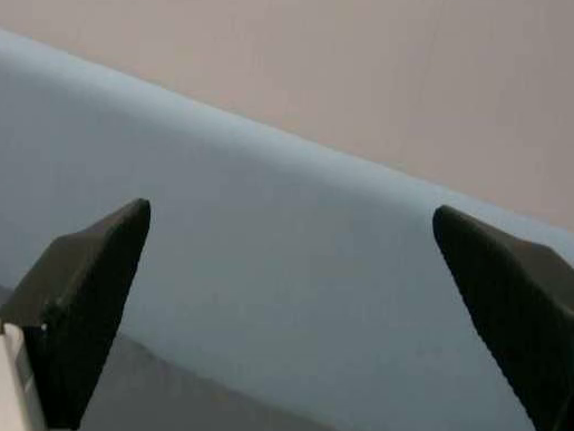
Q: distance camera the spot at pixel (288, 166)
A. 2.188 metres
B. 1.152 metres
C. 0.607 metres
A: C.
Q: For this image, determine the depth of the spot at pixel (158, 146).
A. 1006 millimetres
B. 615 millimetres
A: B.
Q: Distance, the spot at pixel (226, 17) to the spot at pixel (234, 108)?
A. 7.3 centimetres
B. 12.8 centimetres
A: B.
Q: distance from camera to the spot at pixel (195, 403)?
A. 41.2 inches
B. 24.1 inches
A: B.
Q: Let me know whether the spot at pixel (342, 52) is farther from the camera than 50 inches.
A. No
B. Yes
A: A.
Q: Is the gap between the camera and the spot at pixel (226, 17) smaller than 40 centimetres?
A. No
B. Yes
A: A.
